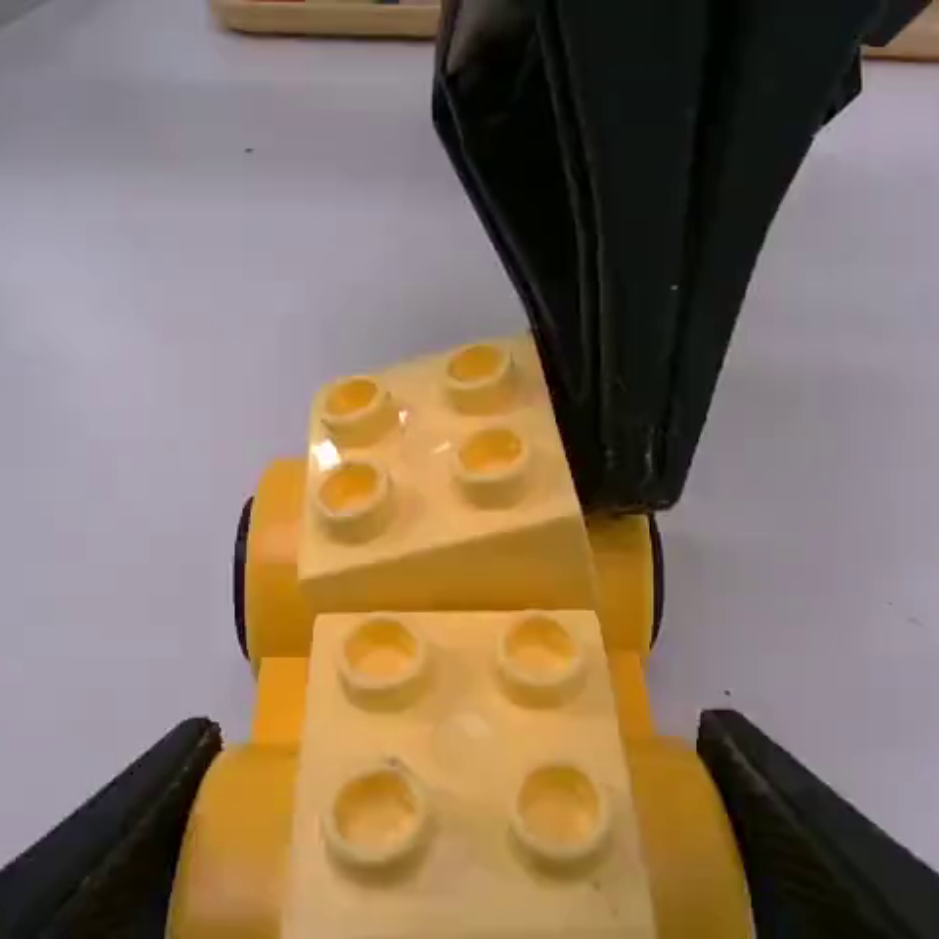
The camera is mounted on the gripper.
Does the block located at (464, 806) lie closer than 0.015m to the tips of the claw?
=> No
